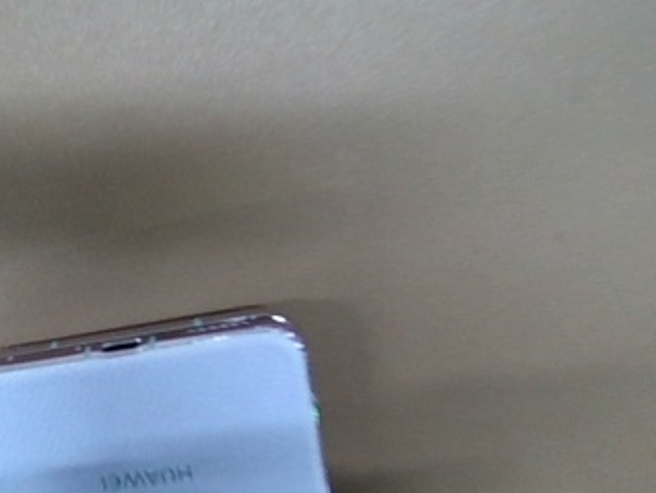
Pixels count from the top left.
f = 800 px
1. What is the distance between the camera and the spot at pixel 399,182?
175 millimeters
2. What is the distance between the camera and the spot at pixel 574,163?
180 millimeters
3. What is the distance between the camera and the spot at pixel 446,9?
167 millimeters
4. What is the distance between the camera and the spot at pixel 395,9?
166 millimeters
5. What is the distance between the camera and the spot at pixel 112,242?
168 millimeters
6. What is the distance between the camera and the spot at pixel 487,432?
193 millimeters
